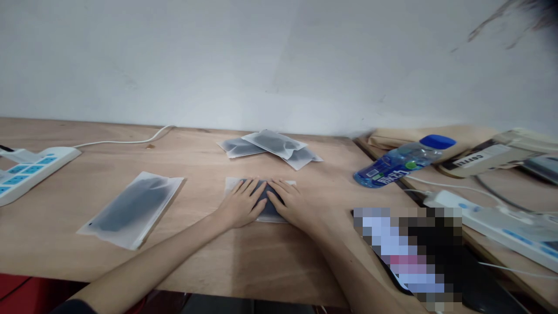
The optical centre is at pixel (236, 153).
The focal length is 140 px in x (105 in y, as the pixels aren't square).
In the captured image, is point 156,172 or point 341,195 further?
point 156,172

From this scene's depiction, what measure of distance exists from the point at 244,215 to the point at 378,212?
316 mm

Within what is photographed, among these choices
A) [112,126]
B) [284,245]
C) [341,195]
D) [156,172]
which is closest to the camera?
[284,245]

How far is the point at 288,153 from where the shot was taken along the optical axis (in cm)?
42.3

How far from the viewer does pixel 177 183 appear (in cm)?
36.4

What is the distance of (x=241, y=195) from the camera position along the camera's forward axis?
0.322 metres

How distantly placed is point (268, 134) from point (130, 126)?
578mm

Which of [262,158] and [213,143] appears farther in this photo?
[213,143]

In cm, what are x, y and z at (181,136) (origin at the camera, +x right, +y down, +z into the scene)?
(-22.1, -9.2, 55.5)

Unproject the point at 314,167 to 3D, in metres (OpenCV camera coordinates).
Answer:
(0.248, 0.058, 0.445)

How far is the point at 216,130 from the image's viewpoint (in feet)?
2.023

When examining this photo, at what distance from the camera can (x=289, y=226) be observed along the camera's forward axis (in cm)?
30.2

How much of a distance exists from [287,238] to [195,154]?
0.383m

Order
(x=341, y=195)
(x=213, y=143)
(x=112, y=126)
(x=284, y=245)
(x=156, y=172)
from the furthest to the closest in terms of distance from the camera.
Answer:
(x=112, y=126) → (x=213, y=143) → (x=156, y=172) → (x=341, y=195) → (x=284, y=245)

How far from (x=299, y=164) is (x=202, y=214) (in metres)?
0.322

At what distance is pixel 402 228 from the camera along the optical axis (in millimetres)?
326

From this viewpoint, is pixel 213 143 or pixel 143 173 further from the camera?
pixel 213 143

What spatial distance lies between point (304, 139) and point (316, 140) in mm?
45

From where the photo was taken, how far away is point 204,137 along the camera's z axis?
561 mm

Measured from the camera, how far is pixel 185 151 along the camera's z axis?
1.614 ft

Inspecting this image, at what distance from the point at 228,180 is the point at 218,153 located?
146 millimetres

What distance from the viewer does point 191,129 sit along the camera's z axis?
609 mm

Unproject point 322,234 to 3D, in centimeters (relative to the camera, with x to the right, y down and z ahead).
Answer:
(15.0, 18.5, 24.4)
